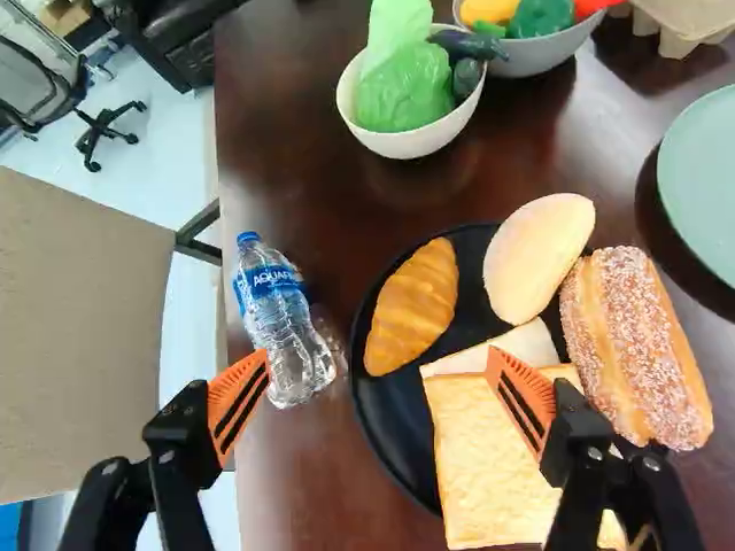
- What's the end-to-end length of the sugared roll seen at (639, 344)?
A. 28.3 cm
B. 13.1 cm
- B
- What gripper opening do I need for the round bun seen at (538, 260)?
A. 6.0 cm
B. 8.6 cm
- A
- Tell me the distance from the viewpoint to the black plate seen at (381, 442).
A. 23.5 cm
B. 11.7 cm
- A
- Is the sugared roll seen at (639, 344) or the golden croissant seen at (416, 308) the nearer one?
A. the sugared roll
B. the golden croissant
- A
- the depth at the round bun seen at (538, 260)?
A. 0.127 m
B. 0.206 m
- B
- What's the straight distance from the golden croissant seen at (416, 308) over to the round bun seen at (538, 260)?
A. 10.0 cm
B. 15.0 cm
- A
